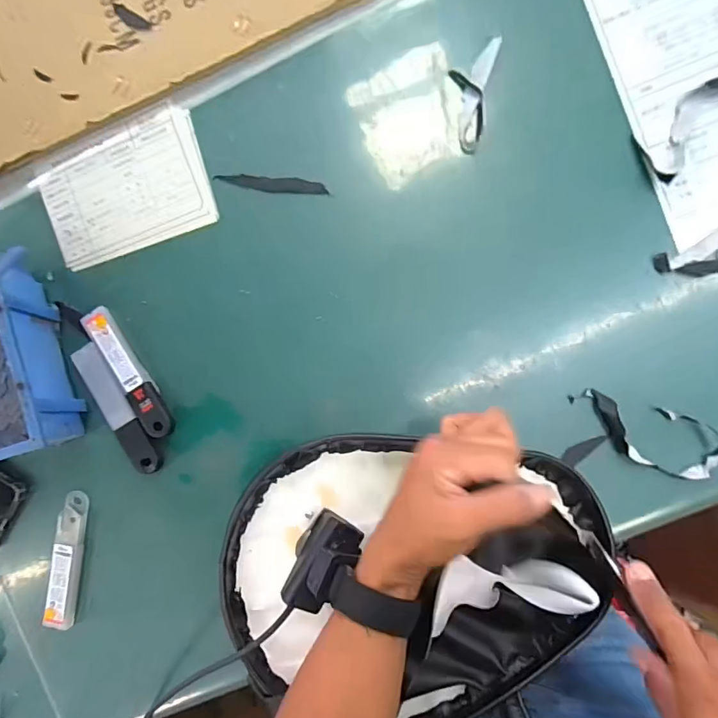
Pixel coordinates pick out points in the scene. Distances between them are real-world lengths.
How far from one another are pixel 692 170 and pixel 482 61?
19.1 centimetres

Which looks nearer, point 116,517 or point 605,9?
point 116,517

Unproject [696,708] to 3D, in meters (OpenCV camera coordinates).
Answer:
(0.181, 0.191, 0.245)

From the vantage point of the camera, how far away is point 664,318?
16.38 inches

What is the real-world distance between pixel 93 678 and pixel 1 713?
0.334 ft

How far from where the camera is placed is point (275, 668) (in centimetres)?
32.4

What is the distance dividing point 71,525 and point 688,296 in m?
0.568

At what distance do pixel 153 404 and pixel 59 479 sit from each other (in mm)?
175

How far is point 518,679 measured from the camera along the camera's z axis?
302 millimetres

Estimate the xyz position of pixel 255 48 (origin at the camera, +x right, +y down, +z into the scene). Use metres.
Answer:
(-0.094, -0.260, 0.437)

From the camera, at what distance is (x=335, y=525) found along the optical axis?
0.315 m

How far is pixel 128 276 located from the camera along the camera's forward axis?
41.6cm

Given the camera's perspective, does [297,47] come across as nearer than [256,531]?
No

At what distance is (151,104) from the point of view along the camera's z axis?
0.431 m

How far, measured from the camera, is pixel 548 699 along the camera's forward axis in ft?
1.178

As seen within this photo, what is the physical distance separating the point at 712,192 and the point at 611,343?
0.143 m

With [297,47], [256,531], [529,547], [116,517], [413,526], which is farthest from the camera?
[297,47]

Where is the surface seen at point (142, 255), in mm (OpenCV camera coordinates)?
(-198, -88, 417)

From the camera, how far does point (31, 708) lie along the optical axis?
1.227 ft

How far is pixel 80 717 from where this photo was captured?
0.380 meters

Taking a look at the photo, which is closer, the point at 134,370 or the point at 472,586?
the point at 472,586

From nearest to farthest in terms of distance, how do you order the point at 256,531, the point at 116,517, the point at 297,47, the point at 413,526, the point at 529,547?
the point at 413,526, the point at 529,547, the point at 256,531, the point at 116,517, the point at 297,47

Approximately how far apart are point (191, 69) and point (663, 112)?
1.296 ft
